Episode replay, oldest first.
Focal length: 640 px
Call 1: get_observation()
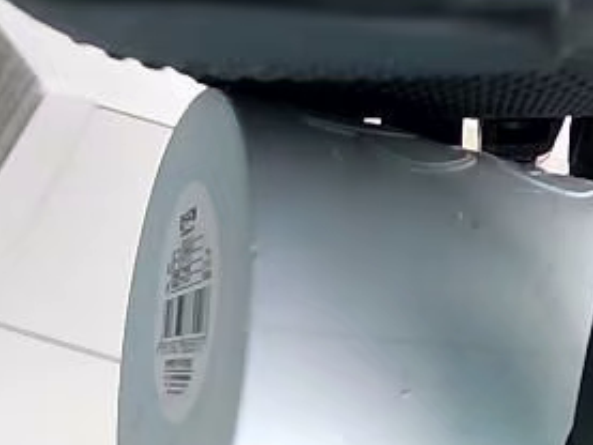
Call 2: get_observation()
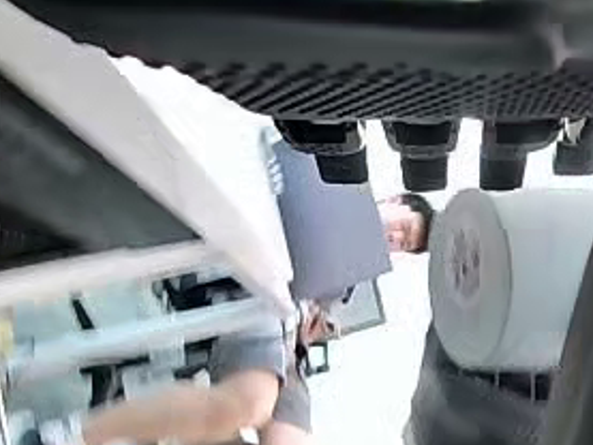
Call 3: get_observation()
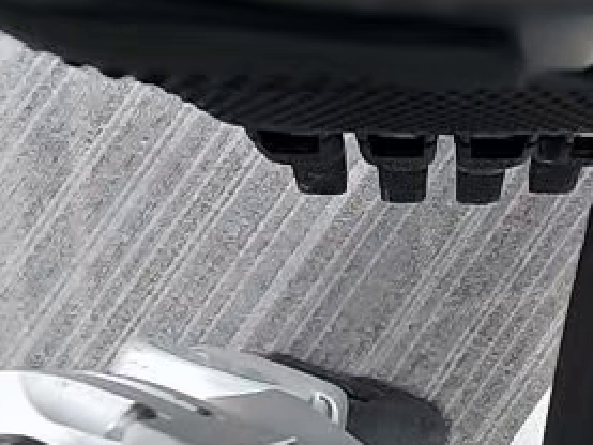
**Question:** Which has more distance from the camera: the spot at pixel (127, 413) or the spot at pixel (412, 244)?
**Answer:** The spot at pixel (412, 244) is more distant.

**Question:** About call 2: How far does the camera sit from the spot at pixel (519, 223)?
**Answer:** Roughly 18.3 cm from the viewpoint.

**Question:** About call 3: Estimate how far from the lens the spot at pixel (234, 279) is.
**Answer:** Around 62.1 cm.

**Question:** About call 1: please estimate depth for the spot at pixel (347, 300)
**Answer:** I'd say 7.3 cm.

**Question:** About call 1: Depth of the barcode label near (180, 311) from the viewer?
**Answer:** That's 9.1 cm.

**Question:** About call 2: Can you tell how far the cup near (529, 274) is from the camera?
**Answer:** Around 18.6 cm.

